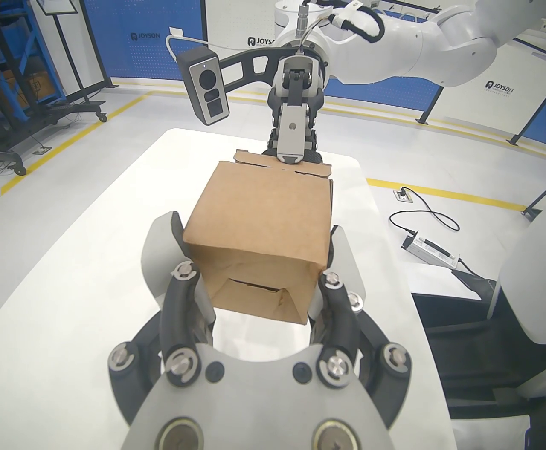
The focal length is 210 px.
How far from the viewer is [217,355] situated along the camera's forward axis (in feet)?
0.211

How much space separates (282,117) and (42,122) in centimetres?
263.1

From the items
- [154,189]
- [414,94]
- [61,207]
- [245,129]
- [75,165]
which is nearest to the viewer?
[154,189]

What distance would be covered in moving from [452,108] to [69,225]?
4.287m

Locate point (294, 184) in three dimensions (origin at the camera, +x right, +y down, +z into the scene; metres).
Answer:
(0.021, -0.028, 0.129)

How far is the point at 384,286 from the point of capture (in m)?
0.334

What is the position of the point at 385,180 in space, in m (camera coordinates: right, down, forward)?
(1.037, -0.406, 1.670)

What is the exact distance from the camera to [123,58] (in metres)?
2.534

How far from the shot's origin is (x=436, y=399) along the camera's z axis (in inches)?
9.06

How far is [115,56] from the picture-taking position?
2528 mm

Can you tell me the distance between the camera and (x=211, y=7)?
2.072 m

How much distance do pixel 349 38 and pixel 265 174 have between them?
0.239 meters

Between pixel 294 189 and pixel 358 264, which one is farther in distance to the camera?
pixel 358 264

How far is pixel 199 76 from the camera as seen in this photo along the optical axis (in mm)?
191

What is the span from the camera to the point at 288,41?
215mm

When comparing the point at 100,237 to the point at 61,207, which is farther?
the point at 61,207

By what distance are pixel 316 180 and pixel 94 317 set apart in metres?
0.318

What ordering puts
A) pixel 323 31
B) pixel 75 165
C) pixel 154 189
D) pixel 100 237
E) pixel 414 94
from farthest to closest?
pixel 414 94 > pixel 75 165 > pixel 154 189 > pixel 100 237 > pixel 323 31

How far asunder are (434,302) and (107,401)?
786 millimetres

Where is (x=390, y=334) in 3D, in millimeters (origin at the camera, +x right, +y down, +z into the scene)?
(184, 151, 282)

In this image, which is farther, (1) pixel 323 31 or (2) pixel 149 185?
(2) pixel 149 185

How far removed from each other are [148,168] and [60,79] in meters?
3.048

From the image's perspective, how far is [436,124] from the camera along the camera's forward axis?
2624 mm
